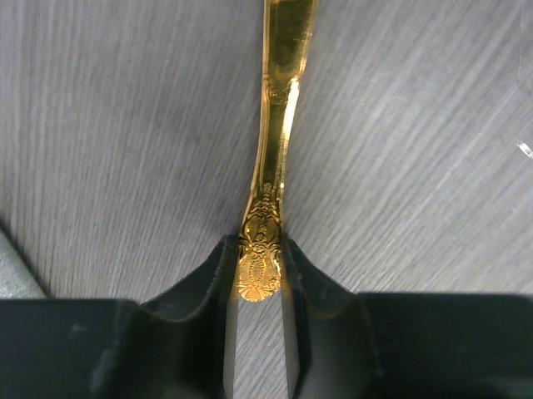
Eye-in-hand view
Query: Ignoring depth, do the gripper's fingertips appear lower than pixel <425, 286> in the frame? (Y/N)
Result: N.
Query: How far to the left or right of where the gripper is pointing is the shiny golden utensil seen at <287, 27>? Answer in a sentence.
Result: To be in line with the shiny golden utensil seen at <287, 27>, the fingertips should slide 0.4 inches right.
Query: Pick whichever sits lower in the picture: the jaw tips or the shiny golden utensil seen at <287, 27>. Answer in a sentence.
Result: The jaw tips are lower in the picture.
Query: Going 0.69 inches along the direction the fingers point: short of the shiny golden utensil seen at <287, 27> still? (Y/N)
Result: Y
